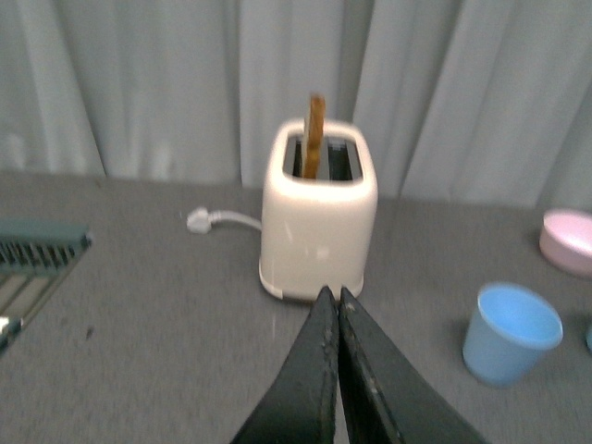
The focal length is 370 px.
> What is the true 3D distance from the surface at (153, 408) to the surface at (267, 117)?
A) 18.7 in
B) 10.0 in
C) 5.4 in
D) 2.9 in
A)
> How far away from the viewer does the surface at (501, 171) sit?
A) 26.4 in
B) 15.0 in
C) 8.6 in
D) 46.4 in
A)
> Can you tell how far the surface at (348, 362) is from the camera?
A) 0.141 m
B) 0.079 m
B)
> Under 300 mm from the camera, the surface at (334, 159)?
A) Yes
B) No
B)
